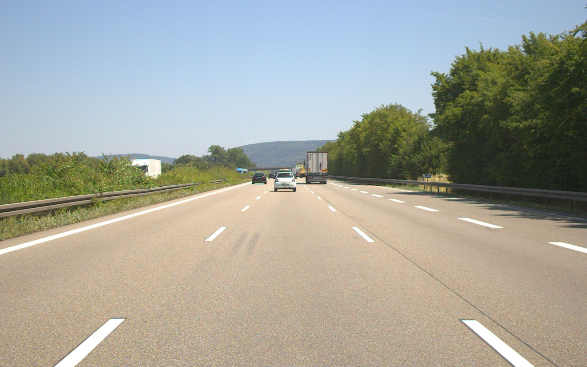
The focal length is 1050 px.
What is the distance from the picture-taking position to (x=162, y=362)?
8373 millimetres

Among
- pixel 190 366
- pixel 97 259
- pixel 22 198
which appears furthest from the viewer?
pixel 22 198

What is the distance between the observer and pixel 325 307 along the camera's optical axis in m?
11.8

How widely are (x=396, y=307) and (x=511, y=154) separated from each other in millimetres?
47038

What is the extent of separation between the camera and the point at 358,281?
1455 centimetres

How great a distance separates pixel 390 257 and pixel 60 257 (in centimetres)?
582

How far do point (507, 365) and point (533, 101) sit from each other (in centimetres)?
4267

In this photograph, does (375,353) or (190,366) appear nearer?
(190,366)

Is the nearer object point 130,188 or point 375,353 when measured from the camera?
point 375,353

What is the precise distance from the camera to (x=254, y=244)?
21.8 metres

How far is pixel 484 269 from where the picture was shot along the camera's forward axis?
646 inches

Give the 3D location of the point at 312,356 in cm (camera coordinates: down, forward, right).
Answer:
(145, 868, 17)

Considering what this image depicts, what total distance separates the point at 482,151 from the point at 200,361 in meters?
60.6

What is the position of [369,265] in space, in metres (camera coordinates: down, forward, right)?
(1.39, 17.01, 1.27)

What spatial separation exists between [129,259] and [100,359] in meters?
9.55

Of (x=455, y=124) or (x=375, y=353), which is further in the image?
(x=455, y=124)

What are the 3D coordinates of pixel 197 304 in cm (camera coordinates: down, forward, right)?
(142, 1204, -108)

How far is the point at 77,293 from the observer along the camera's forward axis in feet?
42.7

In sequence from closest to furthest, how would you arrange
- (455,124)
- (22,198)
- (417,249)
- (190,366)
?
1. (190,366)
2. (417,249)
3. (22,198)
4. (455,124)

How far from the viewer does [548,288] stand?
13.8 meters

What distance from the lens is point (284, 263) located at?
57.1 ft

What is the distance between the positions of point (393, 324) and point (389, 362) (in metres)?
1.93

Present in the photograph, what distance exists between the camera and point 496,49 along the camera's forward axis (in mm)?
74080
